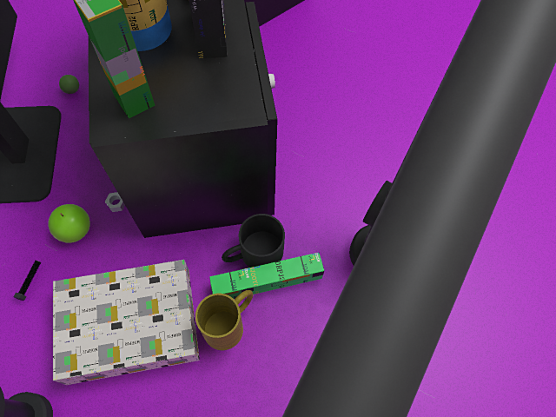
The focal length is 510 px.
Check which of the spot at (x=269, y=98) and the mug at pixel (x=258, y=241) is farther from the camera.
The mug at pixel (x=258, y=241).
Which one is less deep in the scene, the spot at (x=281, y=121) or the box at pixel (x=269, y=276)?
The box at pixel (x=269, y=276).
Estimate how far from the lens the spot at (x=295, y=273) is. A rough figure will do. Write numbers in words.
Eighty-eight centimetres.
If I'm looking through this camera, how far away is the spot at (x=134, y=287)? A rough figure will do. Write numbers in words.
Eighty-five centimetres.
